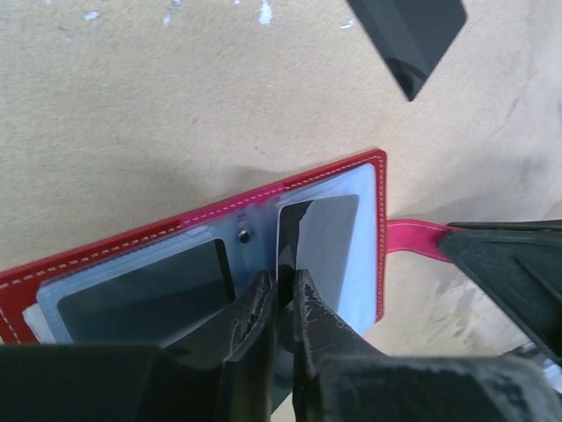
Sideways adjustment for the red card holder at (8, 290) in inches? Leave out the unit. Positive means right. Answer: -3
